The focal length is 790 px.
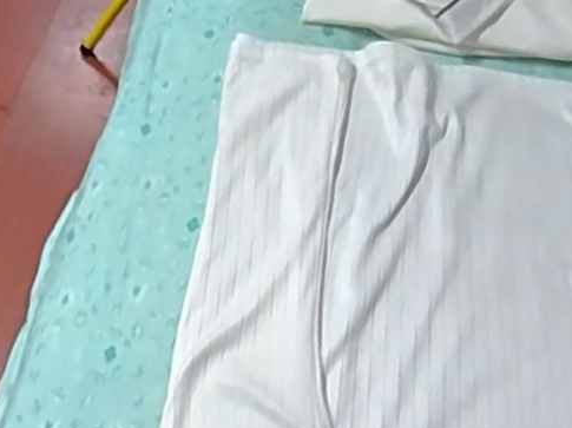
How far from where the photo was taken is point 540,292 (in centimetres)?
62.5

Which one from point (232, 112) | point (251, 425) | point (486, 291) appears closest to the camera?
point (251, 425)

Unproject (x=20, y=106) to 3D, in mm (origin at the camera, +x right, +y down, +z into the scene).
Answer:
(-500, -202, 1449)

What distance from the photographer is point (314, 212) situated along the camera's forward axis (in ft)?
2.10

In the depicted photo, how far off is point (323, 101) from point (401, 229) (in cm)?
14.0

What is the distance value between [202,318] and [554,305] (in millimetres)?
270

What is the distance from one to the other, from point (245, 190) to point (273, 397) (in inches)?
6.62

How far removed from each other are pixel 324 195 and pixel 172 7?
274mm

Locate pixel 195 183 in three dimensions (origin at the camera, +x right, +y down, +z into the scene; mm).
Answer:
(-78, -27, 667)

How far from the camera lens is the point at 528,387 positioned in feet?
1.94

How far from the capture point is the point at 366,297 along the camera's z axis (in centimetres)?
61.3

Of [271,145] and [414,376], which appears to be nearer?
[414,376]

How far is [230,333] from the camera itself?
59.1cm

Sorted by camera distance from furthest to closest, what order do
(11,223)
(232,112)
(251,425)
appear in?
(11,223)
(232,112)
(251,425)

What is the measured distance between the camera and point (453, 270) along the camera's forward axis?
24.79 inches

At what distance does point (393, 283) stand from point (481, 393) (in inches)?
3.94

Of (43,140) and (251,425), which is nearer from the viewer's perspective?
(251,425)

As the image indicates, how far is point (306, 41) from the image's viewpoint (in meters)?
0.74

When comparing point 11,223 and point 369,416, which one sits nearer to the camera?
point 369,416

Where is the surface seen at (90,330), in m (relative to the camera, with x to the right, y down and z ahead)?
(-0.154, 0.091, 0.624)

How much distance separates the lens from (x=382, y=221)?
64.5cm

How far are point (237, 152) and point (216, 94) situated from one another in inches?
2.88

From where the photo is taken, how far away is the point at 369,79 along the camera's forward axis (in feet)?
2.33
